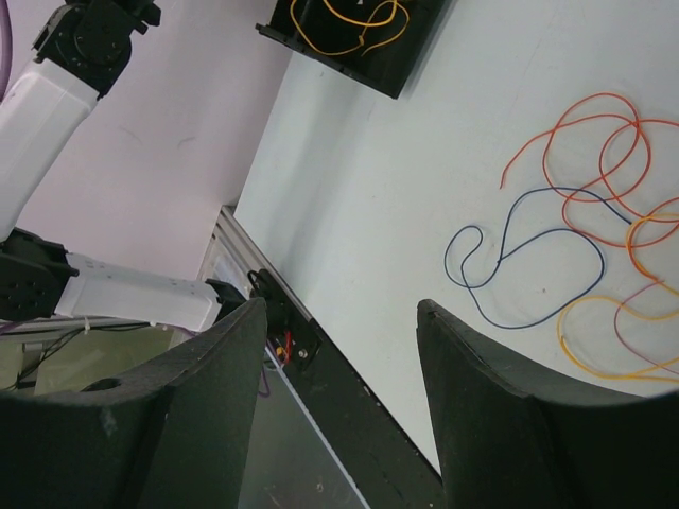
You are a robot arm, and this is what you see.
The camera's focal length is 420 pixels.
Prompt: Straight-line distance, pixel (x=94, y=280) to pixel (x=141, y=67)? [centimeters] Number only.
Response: 37.8

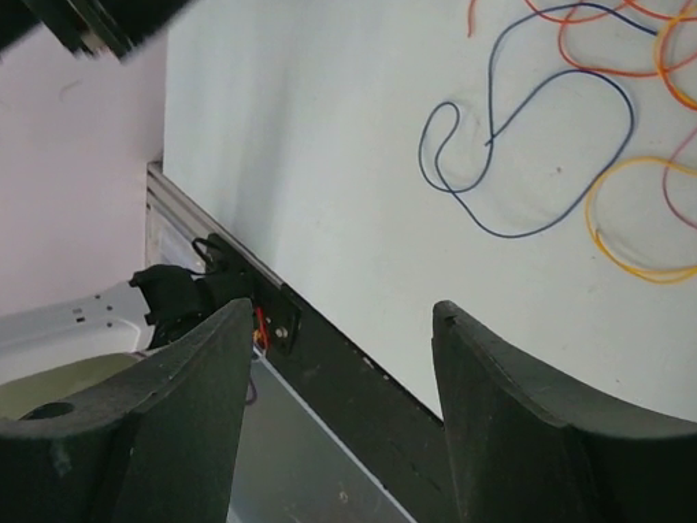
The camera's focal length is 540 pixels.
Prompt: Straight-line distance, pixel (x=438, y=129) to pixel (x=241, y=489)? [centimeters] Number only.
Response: 66.1

